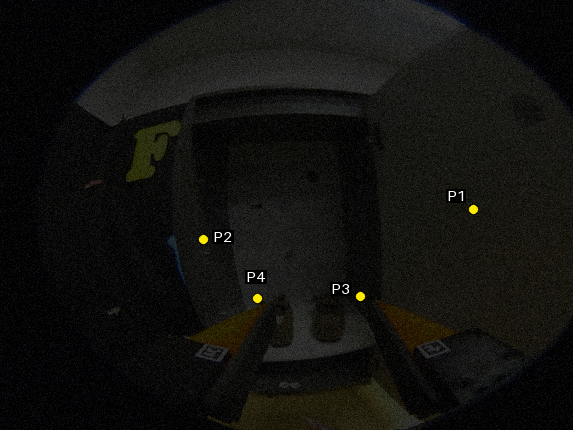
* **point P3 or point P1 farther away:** point P3
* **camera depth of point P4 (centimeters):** 55.5
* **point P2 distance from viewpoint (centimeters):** 36.3
